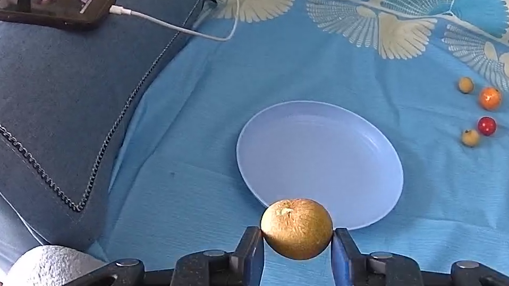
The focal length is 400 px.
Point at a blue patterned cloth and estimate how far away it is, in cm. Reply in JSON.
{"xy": [417, 222], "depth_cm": 43.6}
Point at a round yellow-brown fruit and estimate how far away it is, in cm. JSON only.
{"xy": [296, 228], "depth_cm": 14.0}
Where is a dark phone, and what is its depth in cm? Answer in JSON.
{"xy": [45, 2], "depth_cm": 32.7}
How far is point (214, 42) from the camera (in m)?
0.604
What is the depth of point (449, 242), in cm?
42.1
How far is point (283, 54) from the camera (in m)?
0.617
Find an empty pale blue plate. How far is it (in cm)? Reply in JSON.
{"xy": [319, 166], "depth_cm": 46.8}
